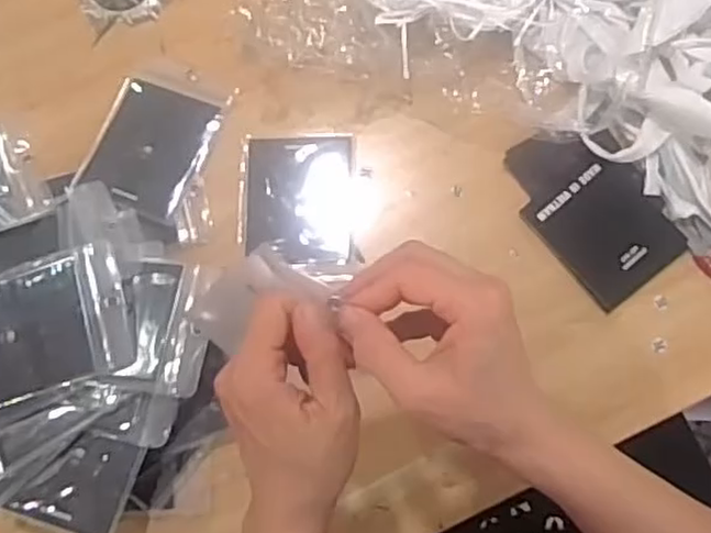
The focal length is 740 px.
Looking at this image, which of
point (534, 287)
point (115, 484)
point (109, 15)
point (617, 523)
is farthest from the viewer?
point (109, 15)

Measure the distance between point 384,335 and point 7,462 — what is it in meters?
0.31

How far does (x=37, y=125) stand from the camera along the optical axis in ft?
1.97

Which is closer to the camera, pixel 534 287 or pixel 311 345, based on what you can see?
pixel 311 345

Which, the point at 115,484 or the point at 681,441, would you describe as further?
the point at 681,441

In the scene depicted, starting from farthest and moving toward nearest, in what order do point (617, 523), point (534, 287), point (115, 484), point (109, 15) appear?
point (109, 15) > point (534, 287) > point (115, 484) > point (617, 523)

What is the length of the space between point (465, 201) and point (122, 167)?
0.872 ft

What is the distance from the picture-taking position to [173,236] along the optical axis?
1.846 ft

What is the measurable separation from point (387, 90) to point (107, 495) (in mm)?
352

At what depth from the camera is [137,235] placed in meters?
0.53

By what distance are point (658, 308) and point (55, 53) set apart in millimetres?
517

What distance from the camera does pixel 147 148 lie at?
582 mm

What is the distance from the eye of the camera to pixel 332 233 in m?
0.56

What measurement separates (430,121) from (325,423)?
0.30 m

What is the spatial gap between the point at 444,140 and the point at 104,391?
0.30 meters

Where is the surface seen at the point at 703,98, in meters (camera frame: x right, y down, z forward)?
(0.249, -0.120, 0.511)

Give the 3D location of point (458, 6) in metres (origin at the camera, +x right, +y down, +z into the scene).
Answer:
(0.077, -0.193, 0.540)

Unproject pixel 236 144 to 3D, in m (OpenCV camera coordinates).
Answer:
(-0.093, -0.096, 0.583)

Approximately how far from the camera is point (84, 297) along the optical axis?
0.50m

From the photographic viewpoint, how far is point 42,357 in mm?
495

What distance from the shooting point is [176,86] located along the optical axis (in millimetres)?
595

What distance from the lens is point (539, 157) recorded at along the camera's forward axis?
1.828 ft
